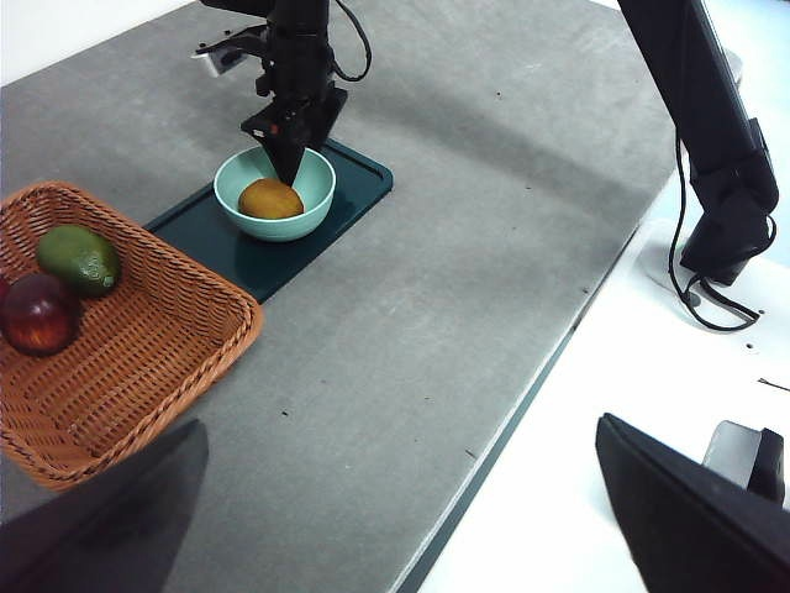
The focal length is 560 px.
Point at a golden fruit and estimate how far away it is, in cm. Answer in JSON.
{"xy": [269, 199], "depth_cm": 56.1}
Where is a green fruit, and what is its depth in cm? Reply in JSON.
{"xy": [80, 258], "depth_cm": 49.1}
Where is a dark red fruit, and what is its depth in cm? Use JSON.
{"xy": [40, 315], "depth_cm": 45.2}
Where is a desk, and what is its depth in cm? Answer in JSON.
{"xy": [469, 236], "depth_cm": 61.3}
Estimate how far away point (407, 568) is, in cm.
40.4
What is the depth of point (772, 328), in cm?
54.6
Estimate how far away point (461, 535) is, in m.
0.421
